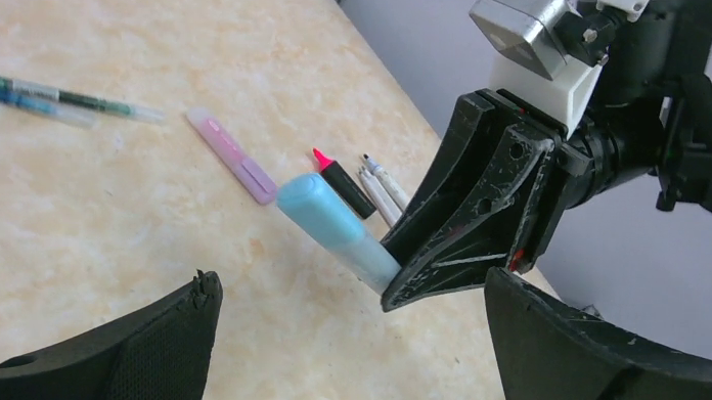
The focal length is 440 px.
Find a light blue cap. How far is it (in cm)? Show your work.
Location: (311, 204)
Endpoints: (303, 229), (339, 197)
Size in the image = sqrt((339 - 303)^2 + (229 - 197)^2) = 48 px
True size: about 2.1 cm
Depth = focal length * true size / size in the image = 440 * 2.1 / 48 = 19.2 cm
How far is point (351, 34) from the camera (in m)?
0.760
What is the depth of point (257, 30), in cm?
59.5
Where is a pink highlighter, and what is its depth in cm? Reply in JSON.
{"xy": [251, 175], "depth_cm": 42.0}
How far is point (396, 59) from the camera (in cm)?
81.6
